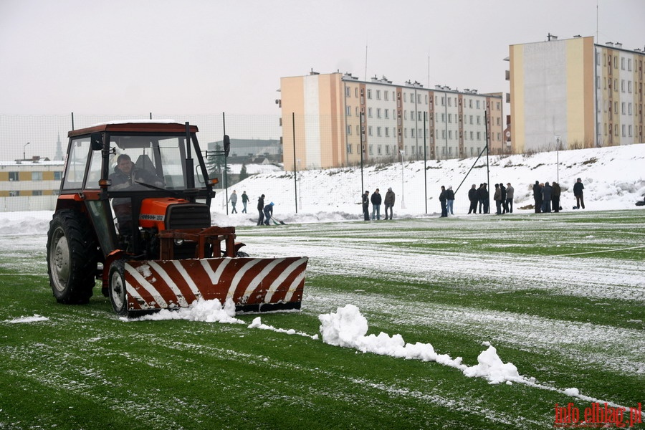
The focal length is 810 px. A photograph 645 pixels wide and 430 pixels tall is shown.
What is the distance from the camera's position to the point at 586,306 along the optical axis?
945 centimetres

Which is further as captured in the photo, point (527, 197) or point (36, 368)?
point (527, 197)

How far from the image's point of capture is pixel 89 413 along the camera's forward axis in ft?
17.3

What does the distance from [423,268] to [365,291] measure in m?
2.98

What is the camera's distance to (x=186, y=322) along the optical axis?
873 cm

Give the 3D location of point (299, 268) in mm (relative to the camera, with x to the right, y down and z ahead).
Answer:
(-264, 624, 9422)

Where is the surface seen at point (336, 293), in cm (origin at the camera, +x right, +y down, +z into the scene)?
(19, 107, 1100)

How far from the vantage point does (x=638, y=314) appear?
28.7 feet

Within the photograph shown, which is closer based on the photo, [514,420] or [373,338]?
[514,420]

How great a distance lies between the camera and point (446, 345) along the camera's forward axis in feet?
23.6

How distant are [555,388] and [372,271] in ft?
26.4

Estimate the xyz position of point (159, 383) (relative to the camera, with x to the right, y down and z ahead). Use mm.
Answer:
(-1213, 1255, 5996)

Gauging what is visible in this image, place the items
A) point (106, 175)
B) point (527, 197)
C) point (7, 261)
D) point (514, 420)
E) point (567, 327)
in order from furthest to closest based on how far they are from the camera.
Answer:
point (527, 197), point (7, 261), point (106, 175), point (567, 327), point (514, 420)

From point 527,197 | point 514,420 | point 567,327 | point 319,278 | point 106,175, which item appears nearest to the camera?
point 514,420

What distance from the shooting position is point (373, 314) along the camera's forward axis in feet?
29.8

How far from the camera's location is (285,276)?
9.38m

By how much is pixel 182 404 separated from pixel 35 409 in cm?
98

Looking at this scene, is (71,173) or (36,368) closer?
(36,368)

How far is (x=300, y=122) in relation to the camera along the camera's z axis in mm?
44219

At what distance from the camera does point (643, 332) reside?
7770 mm

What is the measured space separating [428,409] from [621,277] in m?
7.68

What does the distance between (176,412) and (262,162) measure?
38755mm

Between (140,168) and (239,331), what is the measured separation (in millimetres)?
3039
